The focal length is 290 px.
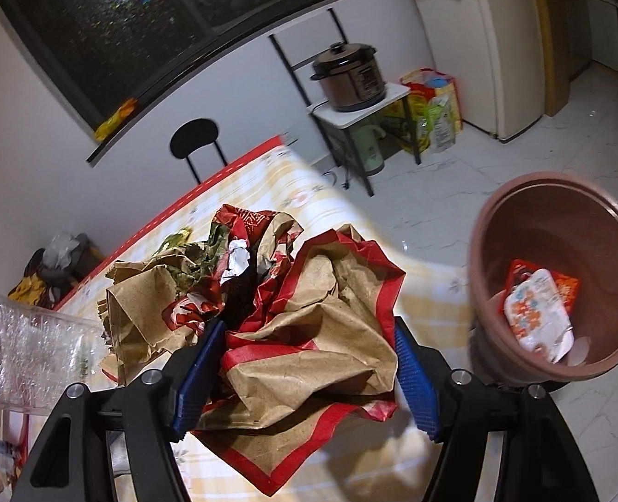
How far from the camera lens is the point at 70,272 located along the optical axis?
103.4 centimetres

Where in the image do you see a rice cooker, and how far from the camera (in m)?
(348, 78), 0.948 m

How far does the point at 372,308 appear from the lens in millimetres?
104

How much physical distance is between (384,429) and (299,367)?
13.5cm

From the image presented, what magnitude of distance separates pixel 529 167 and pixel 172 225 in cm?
148.4

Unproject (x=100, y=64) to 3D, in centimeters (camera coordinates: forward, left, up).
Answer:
(86.0, 99.9, 89.4)

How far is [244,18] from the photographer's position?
3.392ft

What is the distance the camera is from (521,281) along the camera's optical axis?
14.10 inches

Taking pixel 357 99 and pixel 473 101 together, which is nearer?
pixel 357 99

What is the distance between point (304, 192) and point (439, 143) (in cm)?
126.9

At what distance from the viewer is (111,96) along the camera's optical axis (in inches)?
38.93

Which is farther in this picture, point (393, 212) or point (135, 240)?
point (393, 212)

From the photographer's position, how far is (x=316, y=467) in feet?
0.61

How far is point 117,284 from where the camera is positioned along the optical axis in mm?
111

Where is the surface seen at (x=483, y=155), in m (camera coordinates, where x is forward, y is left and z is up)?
(1.196, -0.895, 0.481)

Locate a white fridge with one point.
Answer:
(509, 32)

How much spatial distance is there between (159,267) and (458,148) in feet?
5.12

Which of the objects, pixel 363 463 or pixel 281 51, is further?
pixel 281 51

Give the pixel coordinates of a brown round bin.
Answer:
(560,281)

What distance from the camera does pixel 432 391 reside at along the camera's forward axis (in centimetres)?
6.7
